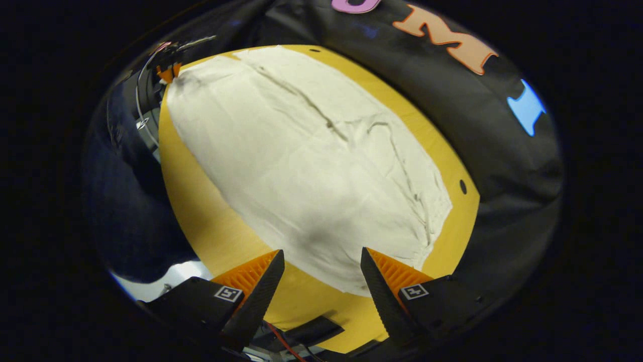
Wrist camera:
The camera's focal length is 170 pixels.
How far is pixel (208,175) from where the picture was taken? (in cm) Approximately 18.4 cm.
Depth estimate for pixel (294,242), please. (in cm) 18.4 cm from the camera.
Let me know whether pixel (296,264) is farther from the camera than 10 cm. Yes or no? Yes
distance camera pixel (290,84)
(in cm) It's roughly 28.7 cm from the lens.
